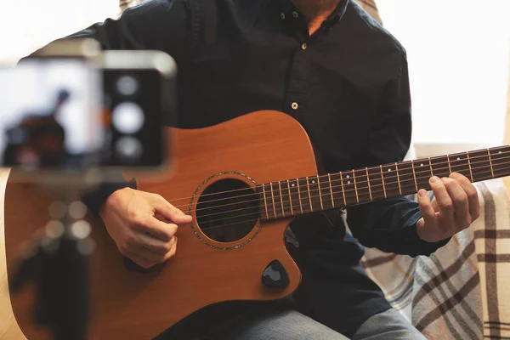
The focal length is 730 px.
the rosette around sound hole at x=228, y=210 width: 10.4 cm.
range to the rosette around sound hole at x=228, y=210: 113.0 cm.
